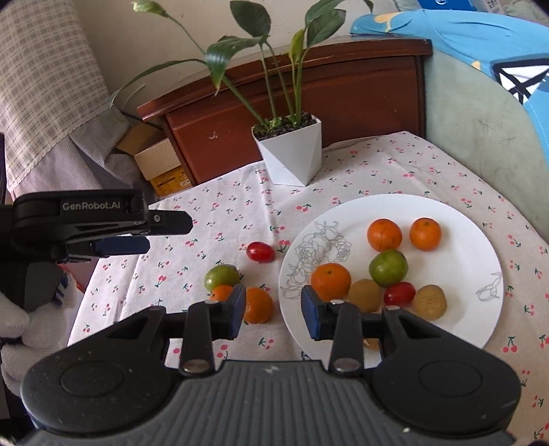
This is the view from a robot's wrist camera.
Check the photo: how much farther is the cherry-print tablecloth seen at <377, 165> than the white plate seen at <456, 220>? Answer in cm. 13.6 cm
For this image, determine the depth of the potted plant seen at <292, 151>. Answer in cm. 31.8 cm
The spot at <394, 121> is less than 60 cm from camera, true? Answer yes or no. yes
The red tomato seen at <399, 293> and the cherry-print tablecloth seen at <377, 165>: distance? Answer in cm. 23.1 cm
Tell me which of the green fruit seen at <222, 277> and the red tomato seen at <399, 293> sits nearer to the lens. the red tomato
which is deeper the spot at <229, 203> or the spot at <65, 205> the spot at <229, 203>
Which is closer to where the photo was taken from, the spot at <358, 155> or the spot at <92, 218>? the spot at <92, 218>
Camera-to-spot at <369, 58> range? Answer in cm. 31.1 cm
